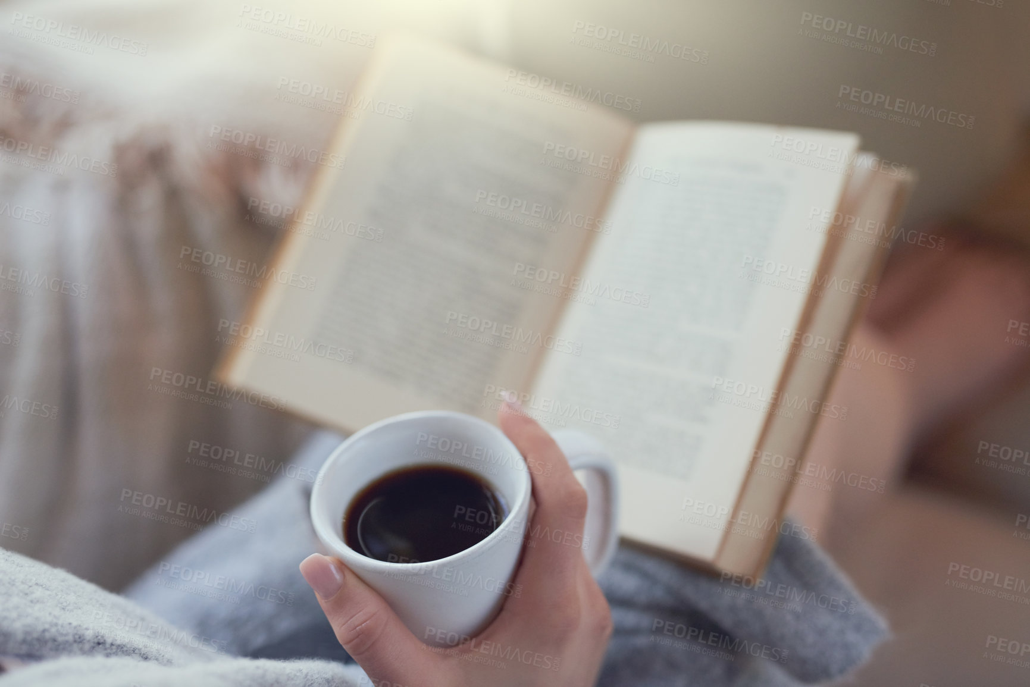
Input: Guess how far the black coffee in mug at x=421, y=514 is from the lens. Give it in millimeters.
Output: Roughly 255 millimeters from the viewpoint.
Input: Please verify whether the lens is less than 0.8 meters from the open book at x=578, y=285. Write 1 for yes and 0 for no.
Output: 1
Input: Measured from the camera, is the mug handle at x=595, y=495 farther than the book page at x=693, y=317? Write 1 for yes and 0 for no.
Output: 0
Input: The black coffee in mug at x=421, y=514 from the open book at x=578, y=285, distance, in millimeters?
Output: Estimated: 145 millimeters.
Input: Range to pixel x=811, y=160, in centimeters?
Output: Around 31.5 centimeters.
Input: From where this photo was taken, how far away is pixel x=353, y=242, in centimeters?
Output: Estimated at 35.8 centimeters.
